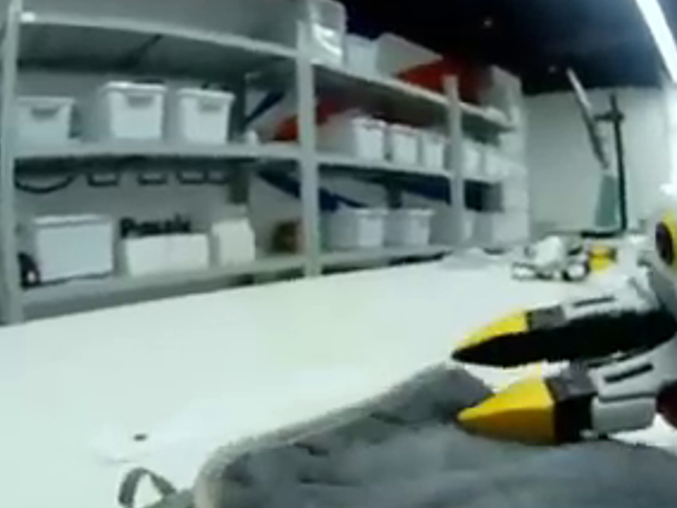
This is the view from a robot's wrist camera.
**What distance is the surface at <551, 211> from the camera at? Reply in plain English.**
The surface at <551, 211> appears at a camera distance of 17.4 feet.

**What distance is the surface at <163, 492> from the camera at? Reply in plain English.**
The surface at <163, 492> appears at a camera distance of 0.7 feet.

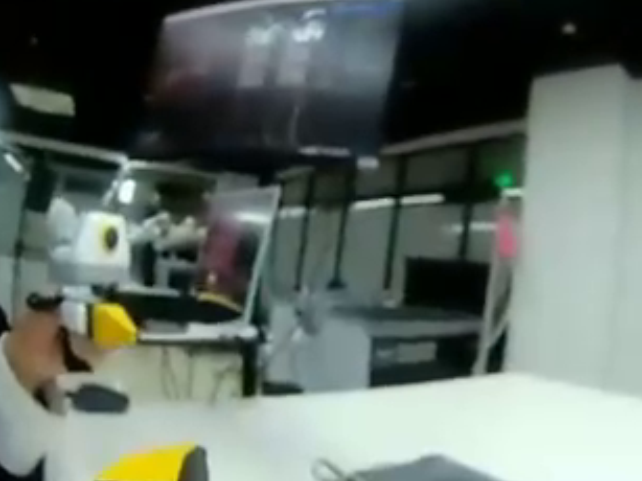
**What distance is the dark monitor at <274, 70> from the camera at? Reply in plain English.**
The dark monitor at <274, 70> appears at a camera distance of 2.6 feet.

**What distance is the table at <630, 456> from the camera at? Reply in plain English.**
The table at <630, 456> appears at a camera distance of 1.6 feet.

